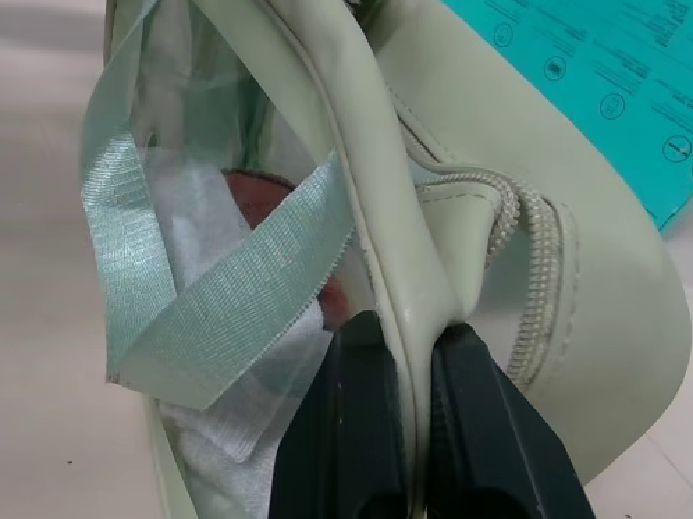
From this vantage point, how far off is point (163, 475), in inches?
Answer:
approximately 7.6 inches
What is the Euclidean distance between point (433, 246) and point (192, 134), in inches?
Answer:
approximately 5.5 inches
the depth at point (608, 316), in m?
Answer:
approximately 0.095 metres
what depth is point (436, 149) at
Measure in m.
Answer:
approximately 0.114 metres
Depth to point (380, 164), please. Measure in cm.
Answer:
approximately 8.8 centimetres
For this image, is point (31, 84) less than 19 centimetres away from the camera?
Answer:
no
